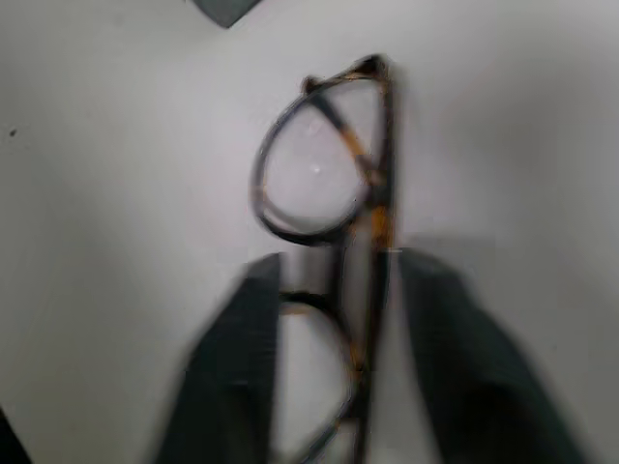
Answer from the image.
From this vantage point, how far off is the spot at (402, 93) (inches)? Close to 4.8 in.
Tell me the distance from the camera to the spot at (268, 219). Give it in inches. The spot at (268, 219) sits about 4.9 in away.
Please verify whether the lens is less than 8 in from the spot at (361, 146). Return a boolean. true
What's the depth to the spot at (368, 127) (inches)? I'd estimate 4.8 in.
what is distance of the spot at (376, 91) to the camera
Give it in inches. Somewhere near 4.9 in.
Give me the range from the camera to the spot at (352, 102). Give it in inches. The depth is 4.9 in.
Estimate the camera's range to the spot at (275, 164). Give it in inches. About 5.0 in.
